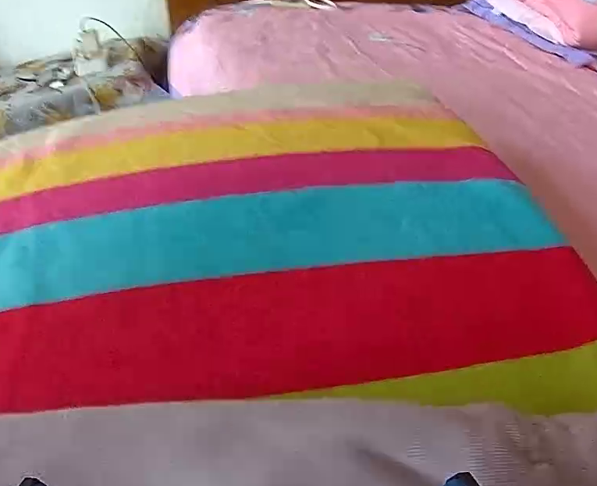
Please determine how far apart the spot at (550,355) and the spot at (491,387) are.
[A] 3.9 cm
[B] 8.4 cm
[A]
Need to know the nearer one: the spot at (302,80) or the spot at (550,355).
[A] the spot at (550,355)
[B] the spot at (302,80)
[A]
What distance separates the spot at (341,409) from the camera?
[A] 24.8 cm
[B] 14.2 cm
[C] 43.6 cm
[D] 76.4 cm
[B]
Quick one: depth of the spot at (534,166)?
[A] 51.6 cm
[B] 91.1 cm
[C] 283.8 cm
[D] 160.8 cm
[A]
